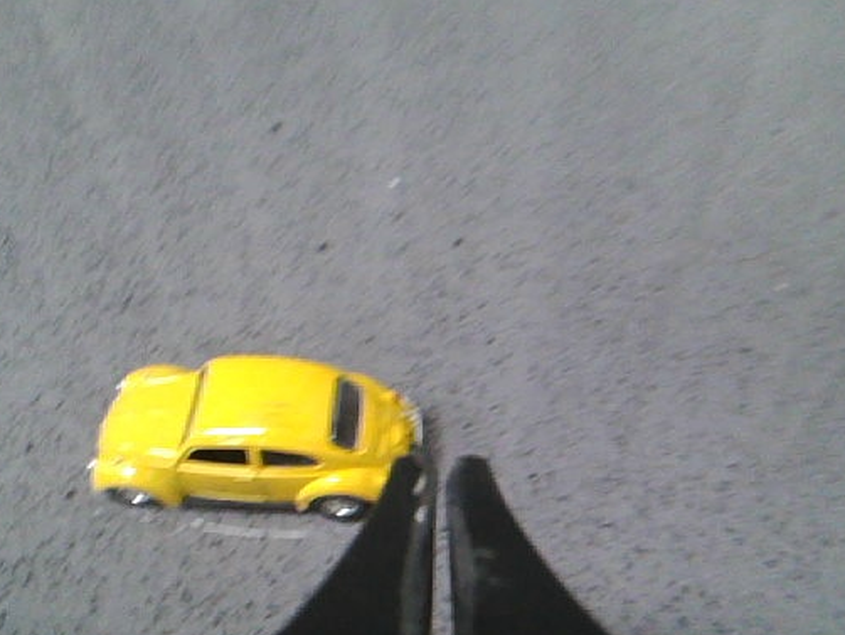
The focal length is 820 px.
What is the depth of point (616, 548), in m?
0.268
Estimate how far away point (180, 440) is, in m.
0.263
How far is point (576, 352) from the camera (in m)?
0.320
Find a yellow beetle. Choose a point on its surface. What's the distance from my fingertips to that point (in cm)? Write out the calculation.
Where the fingertips would meet: pixel (444, 512), depth ≈ 11.7 cm
Yellow beetle: pixel (307, 433), depth ≈ 25.6 cm
Forward = object depth − fingertip depth = 25.6 − 11.7 = 13.9 cm
Right of the fingertips ≈ -4.2 cm
Down from the fingertips ≈ 1.3 cm
Total distance = √(forward² + right² + down²) = √(13.9² + (-4.2)² + 1.3²) = 14.6 cm
